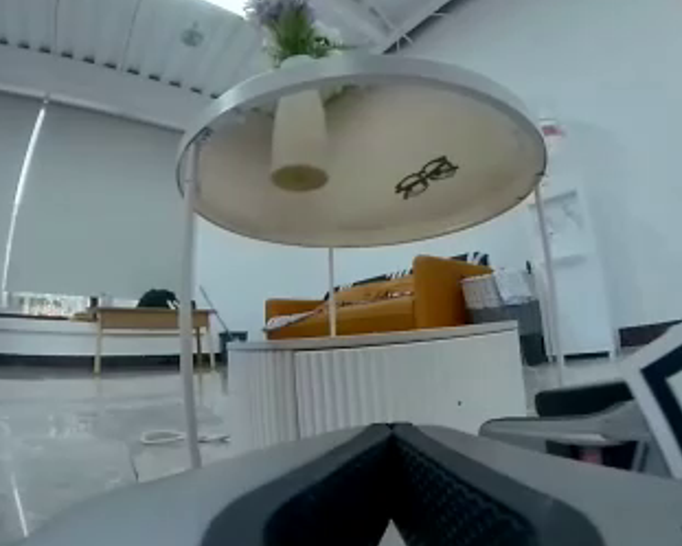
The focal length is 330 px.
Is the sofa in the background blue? No, it's orange-brown.
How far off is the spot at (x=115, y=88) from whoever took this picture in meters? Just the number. 2.82
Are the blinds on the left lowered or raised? Mostly lowered
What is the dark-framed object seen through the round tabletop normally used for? Helping someone see clearly
